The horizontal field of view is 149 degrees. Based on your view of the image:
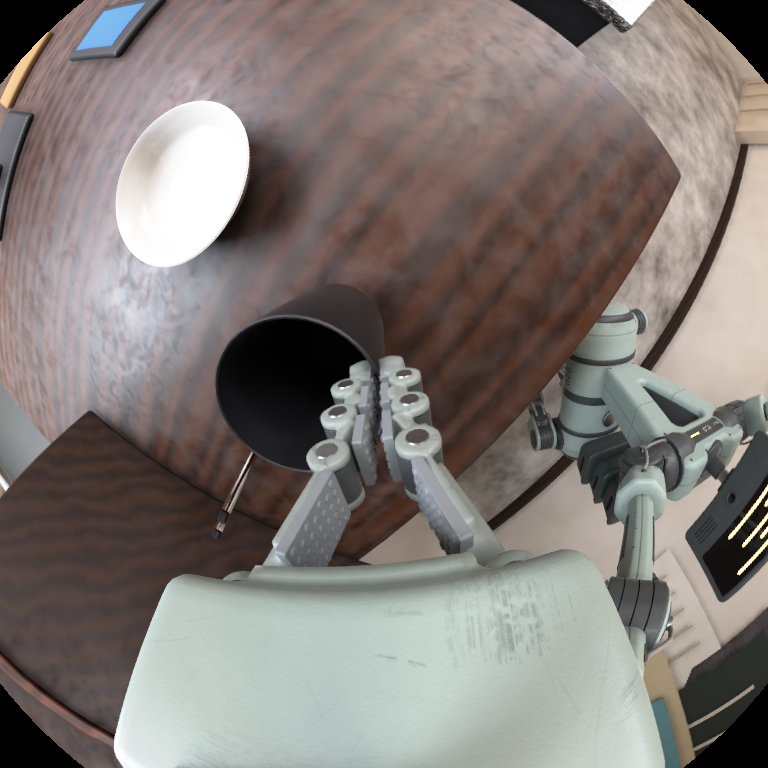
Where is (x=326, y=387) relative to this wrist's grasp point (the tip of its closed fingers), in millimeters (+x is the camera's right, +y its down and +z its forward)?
(-52, -1, 121)

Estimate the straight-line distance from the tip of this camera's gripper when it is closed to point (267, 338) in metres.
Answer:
0.119

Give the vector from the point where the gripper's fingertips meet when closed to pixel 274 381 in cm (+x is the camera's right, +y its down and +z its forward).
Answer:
(-8.7, -0.6, 7.8)

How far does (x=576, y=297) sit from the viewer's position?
29.0 cm

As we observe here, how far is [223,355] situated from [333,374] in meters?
0.154

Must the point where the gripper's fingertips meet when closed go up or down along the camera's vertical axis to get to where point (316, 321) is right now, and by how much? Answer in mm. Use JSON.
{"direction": "up", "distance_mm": 33}

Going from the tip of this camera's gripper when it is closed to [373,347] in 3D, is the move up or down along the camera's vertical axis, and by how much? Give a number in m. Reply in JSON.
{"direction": "up", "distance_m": 0.024}

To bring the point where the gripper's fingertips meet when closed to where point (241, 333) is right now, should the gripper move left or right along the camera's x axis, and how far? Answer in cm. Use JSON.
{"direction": "left", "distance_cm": 7.0}

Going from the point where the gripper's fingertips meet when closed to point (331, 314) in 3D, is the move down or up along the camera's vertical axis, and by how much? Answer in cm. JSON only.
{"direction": "up", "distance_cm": 4.0}

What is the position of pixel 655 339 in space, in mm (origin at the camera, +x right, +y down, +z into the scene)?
(1710, -280, 1272)

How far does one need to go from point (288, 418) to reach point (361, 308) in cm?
9.8

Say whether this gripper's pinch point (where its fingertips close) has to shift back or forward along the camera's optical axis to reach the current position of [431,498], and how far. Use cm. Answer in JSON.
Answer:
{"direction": "back", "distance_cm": 7.8}

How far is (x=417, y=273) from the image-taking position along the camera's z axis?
0.284m

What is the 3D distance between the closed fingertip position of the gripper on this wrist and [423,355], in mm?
184

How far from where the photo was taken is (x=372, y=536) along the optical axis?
0.475 meters

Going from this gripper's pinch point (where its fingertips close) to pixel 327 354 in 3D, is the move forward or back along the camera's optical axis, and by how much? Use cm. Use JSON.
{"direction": "forward", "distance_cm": 13.1}

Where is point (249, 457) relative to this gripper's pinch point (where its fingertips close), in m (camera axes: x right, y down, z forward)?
(-0.113, 0.059, 0.078)

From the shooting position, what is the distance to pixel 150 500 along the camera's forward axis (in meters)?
0.342

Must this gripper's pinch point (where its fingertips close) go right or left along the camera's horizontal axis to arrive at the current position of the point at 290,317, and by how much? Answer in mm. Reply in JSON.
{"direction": "left", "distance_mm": 42}

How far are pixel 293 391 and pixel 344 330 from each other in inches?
4.87
